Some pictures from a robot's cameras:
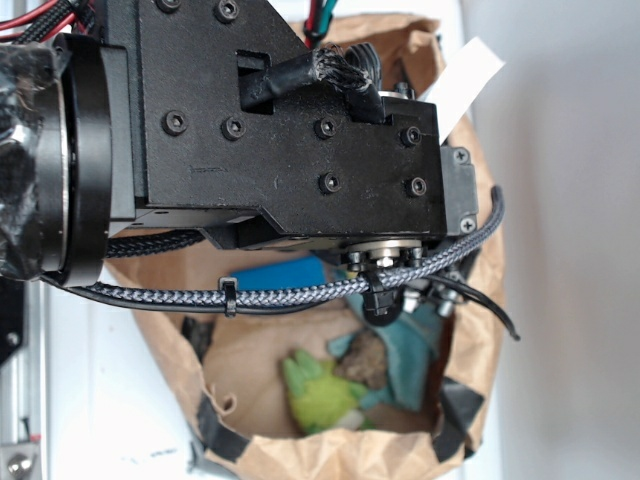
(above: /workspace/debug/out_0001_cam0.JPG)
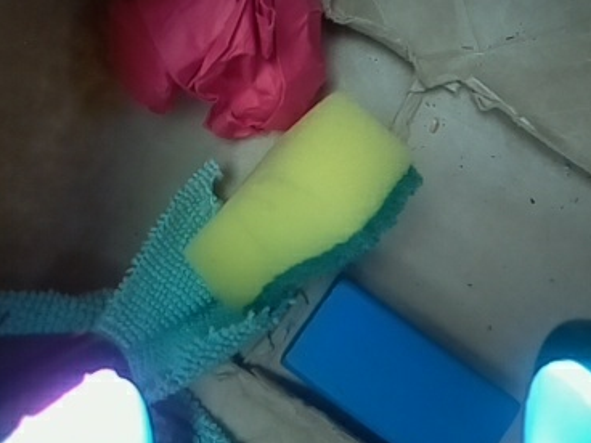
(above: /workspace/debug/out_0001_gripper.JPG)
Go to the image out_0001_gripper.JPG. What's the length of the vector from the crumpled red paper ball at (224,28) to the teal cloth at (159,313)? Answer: 72 mm
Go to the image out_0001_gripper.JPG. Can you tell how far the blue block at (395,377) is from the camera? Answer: 144 mm
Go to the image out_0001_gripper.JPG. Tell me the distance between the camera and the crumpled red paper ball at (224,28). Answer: 113 mm
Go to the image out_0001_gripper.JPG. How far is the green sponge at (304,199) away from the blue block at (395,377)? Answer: 62 mm
